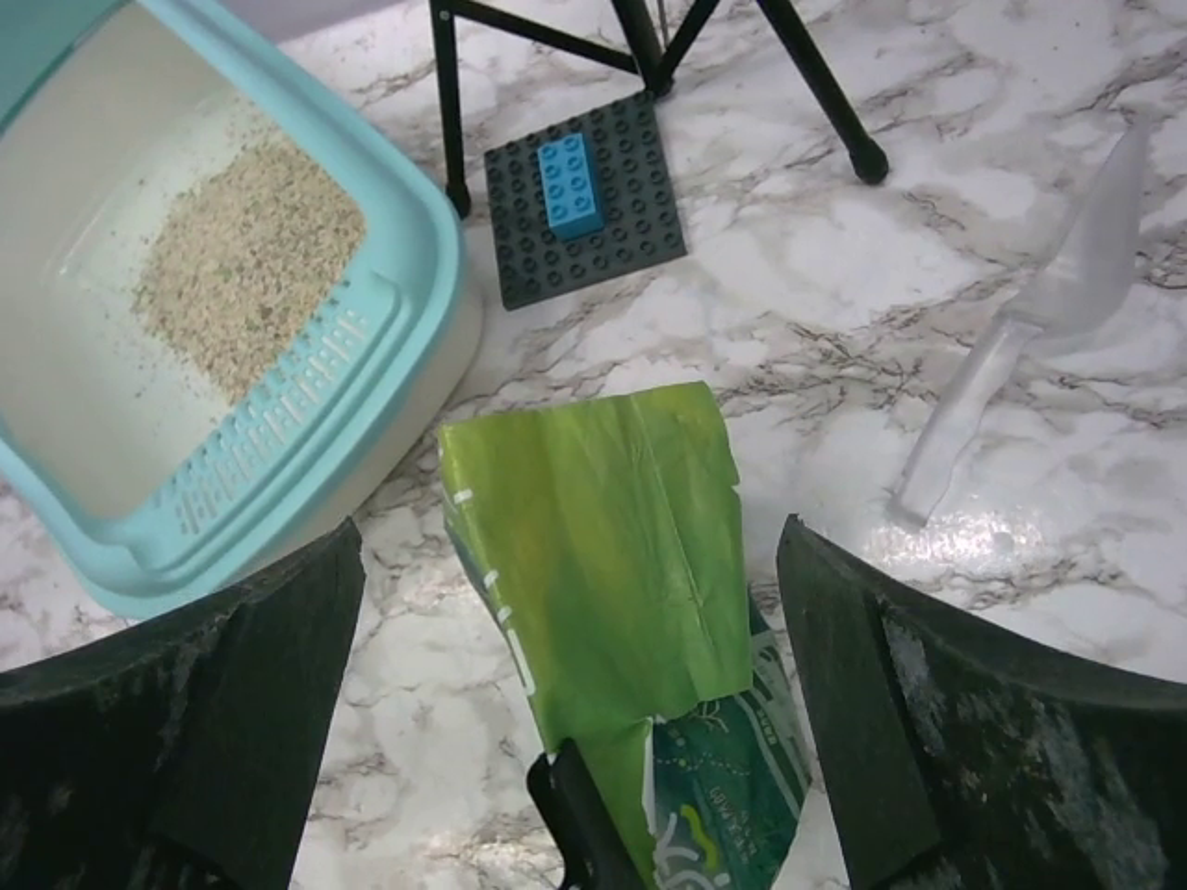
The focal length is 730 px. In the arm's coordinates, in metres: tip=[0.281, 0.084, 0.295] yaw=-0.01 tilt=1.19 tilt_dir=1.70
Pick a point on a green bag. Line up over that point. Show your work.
Green bag: at (596, 514)
Where the gripper would land: (701, 599)
Gap right in the image ≈ -0.031 m
Gap up in the image ≈ 0.030 m
Image right, in the arm's axes = (cos(yaw), sin(yaw)) = (cos(-0.01), sin(-0.01)) = (1.000, -0.010)
Image up, in the arm's axes = (-sin(yaw), cos(yaw)) = (0.010, 1.000)
Move = gap right × image right + gap up × image up = -0.031 × (1.000, -0.010) + 0.030 × (0.010, 1.000) = (-0.031, 0.030) m
Target = tip + move = (0.281, 0.084) + (-0.031, 0.030) = (0.250, 0.114) m
Distance to move = √((-0.031)² + 0.030²) = 0.043 m
Lined up before the move (within 0.02 m)? 0.043 ≥ 0.02, so no
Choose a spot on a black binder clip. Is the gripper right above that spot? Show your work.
Black binder clip: at (562, 788)
Where the gripper would land: (701, 599)
Gap right in the image ≈ -0.038 m
Gap up in the image ≈ -0.059 m
Image right, in the arm's axes = (cos(yaw), sin(yaw)) = (cos(-0.01), sin(-0.01)) = (1.000, -0.010)
Image up, in the arm's axes = (-sin(yaw), cos(yaw)) = (0.010, 1.000)
Move = gap right × image right + gap up × image up = -0.038 × (1.000, -0.010) + (-0.059) × (0.010, 1.000) = (-0.039, -0.059) m
Target = tip + move = (0.281, 0.084) + (-0.039, -0.059) = (0.242, 0.025) m
Distance to move = √((-0.039)² + (-0.059)²) = 0.071 m
Lined up (within 0.02 m)? 0.071 ≥ 0.02, so no
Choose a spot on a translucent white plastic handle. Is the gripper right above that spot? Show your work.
Translucent white plastic handle: at (987, 369)
Where the gripper would land: (701, 599)
Gap right in the image ≈ 0.133 m
Gap up in the image ≈ 0.124 m
Image right, in the arm's axes = (cos(yaw), sin(yaw)) = (cos(-0.01), sin(-0.01)) = (1.000, -0.010)
Image up, in the arm's axes = (-sin(yaw), cos(yaw)) = (0.010, 1.000)
Move = gap right × image right + gap up × image up = 0.133 × (1.000, -0.010) + 0.124 × (0.010, 1.000) = (0.134, 0.123) m
Target = tip + move = (0.281, 0.084) + (0.134, 0.123) = (0.415, 0.207) m
Distance to move = √(0.134² + 0.123²) = 0.182 m
Lined up (within 0.02 m)? 0.182 ≥ 0.02, so no
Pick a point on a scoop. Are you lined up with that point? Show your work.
Scoop: at (1072, 295)
Where the gripper would land: (701, 599)
Gap right in the image ≈ 0.182 m
Gap up in the image ≈ 0.164 m
Image right, in the arm's axes = (cos(yaw), sin(yaw)) = (cos(-0.01), sin(-0.01)) = (1.000, -0.010)
Image up, in the arm's axes = (-sin(yaw), cos(yaw)) = (0.010, 1.000)
Move = gap right × image right + gap up × image up = 0.182 × (1.000, -0.010) + 0.164 × (0.010, 1.000) = (0.184, 0.162) m
Target = tip + move = (0.281, 0.084) + (0.184, 0.162) = (0.465, 0.246) m
Distance to move = √(0.184² + 0.162²) = 0.245 m
Lined up (within 0.02 m)? 0.245 ≥ 0.02, so no
